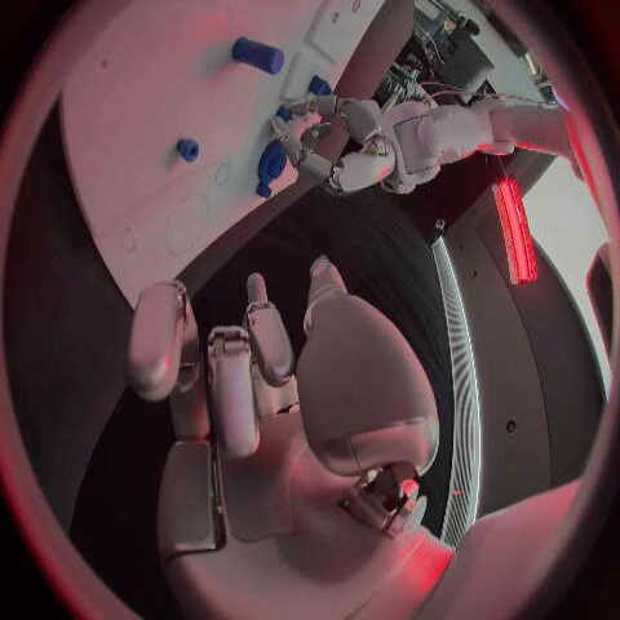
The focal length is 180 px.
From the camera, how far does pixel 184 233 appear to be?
0.526ft

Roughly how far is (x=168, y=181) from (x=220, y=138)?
2.48 inches

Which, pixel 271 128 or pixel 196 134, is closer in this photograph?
pixel 196 134

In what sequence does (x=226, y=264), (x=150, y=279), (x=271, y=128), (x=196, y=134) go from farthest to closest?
1. (x=226, y=264)
2. (x=271, y=128)
3. (x=150, y=279)
4. (x=196, y=134)

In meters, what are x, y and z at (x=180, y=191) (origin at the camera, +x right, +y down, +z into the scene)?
(-0.117, -0.088, 0.123)

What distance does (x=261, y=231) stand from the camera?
0.406 meters

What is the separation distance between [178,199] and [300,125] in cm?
22.6

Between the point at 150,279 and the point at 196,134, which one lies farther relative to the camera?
the point at 150,279

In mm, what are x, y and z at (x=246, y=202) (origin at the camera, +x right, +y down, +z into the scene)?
(-96, -137, 249)

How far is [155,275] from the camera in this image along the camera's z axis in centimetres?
14.8

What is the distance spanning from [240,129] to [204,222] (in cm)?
9.9

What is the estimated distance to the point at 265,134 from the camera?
0.180 metres

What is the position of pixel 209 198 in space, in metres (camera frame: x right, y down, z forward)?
(-0.112, -0.103, 0.168)

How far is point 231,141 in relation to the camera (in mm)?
141

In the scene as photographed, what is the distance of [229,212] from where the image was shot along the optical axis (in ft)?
0.732

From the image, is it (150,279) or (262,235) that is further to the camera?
(262,235)

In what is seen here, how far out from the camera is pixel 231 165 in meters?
0.167

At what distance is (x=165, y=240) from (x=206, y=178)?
0.066 m

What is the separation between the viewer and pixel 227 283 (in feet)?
1.041

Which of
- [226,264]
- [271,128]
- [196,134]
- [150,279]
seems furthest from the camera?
[226,264]

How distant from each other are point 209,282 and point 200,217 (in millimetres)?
146

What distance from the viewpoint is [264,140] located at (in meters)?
0.186
